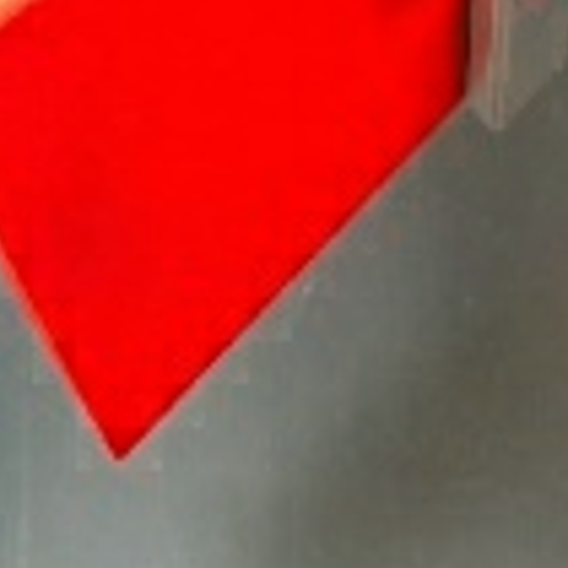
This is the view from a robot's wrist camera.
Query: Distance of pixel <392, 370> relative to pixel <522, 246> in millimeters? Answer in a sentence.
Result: My estimate is 46 mm.
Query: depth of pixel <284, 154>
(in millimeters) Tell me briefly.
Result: 107 mm, roughly.
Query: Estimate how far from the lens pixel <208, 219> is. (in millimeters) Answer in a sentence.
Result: The camera is 104 mm from pixel <208, 219>.
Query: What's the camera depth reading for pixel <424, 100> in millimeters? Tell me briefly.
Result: About 122 mm.
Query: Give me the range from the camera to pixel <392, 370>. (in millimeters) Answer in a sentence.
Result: It's about 221 mm away.
